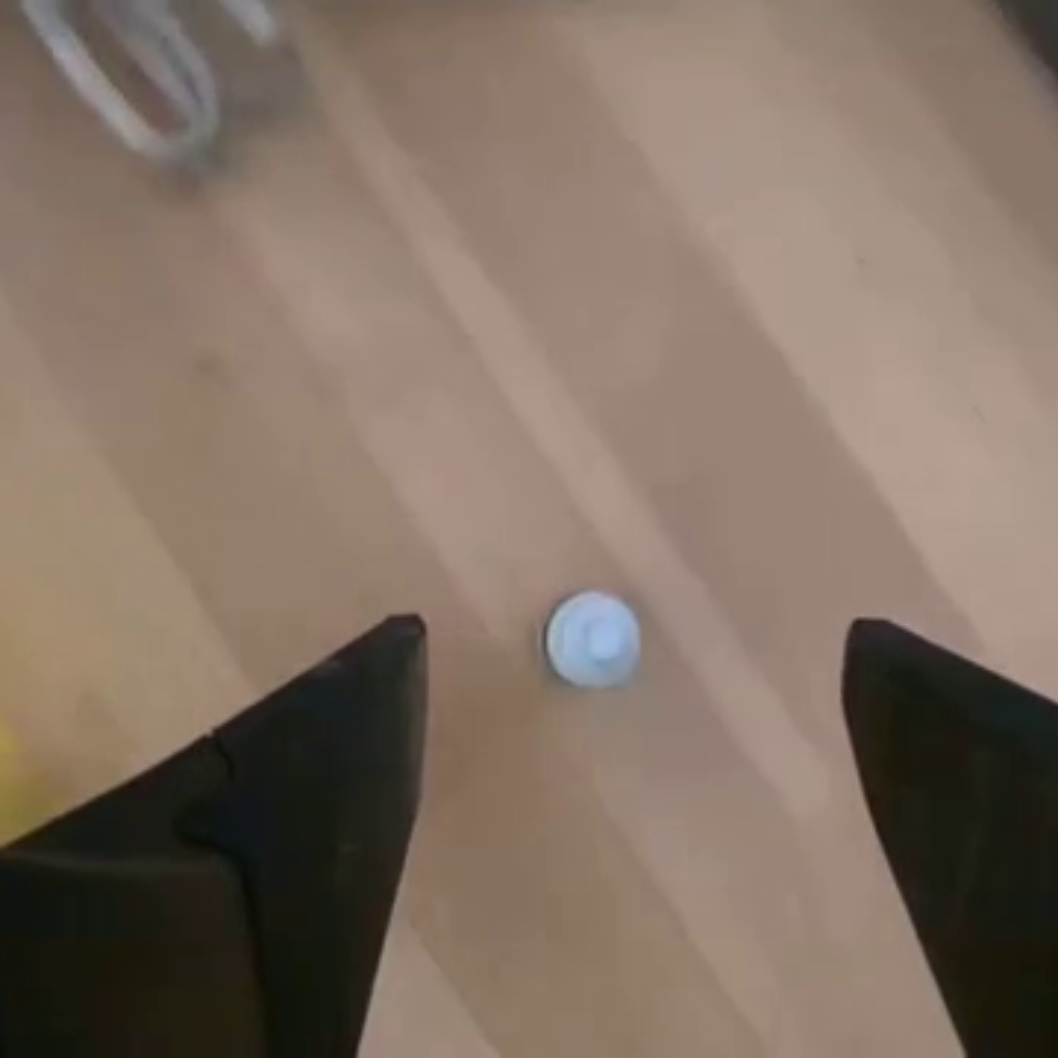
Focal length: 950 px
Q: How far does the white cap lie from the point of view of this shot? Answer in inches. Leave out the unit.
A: 8.1
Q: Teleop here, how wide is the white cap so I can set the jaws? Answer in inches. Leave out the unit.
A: 0.8
